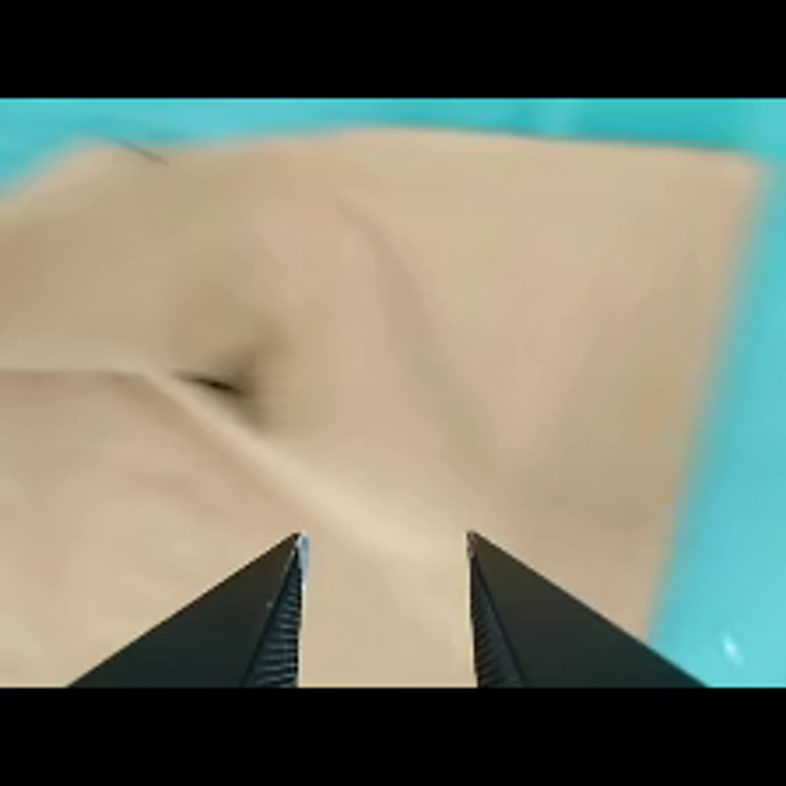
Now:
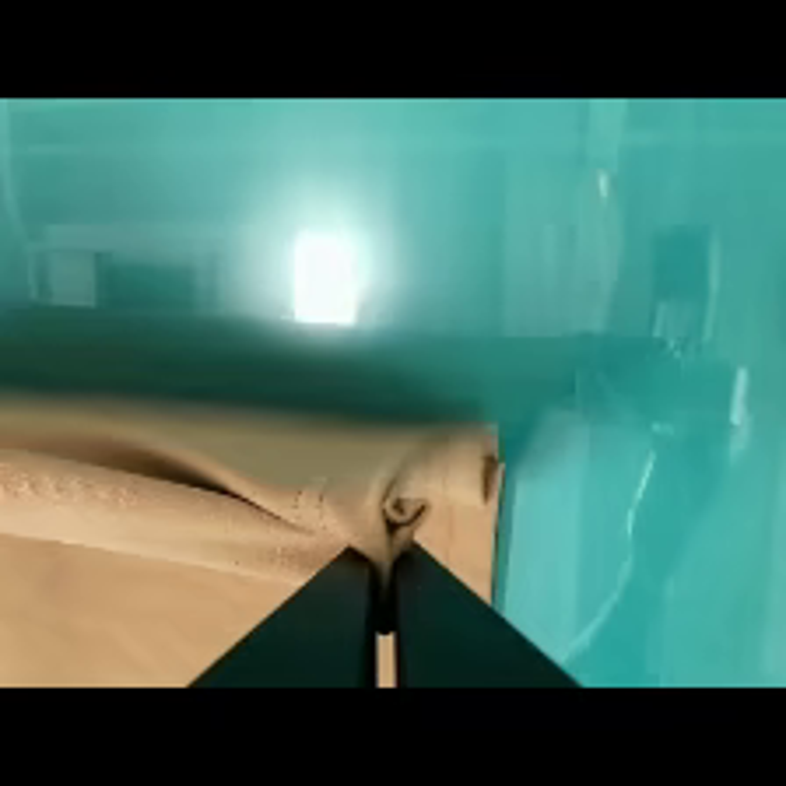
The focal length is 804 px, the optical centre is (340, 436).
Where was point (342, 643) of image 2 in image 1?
on the gripper
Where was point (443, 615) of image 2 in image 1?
on the gripper
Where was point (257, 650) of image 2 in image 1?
on the gripper
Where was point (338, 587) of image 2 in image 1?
on the gripper
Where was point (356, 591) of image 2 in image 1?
on the gripper
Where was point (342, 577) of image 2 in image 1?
on the gripper
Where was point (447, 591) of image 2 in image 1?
on the gripper
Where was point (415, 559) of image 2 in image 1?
on the gripper
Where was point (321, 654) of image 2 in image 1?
on the gripper
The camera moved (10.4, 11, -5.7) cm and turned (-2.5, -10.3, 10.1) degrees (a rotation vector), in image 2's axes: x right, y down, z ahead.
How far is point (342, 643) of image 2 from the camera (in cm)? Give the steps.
Match in image 1: it moves with the camera, so can't triangulate
Estimated depth ≈ 11.6 cm
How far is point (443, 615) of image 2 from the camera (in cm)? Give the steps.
Match in image 1: it moves with the camera, so can't triangulate
Estimated depth ≈ 12.7 cm
